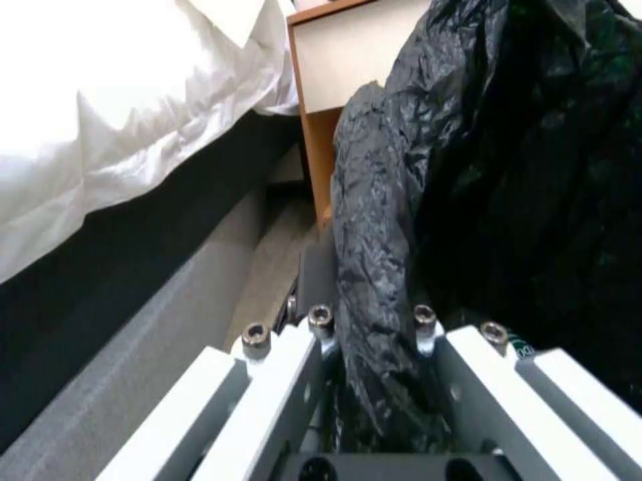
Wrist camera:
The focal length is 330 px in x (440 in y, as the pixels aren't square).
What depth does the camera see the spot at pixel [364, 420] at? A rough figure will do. 88 mm
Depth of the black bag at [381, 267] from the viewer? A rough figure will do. 99 mm
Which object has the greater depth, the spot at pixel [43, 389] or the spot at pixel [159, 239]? the spot at pixel [159, 239]
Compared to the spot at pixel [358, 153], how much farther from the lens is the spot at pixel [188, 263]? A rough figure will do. 432 mm
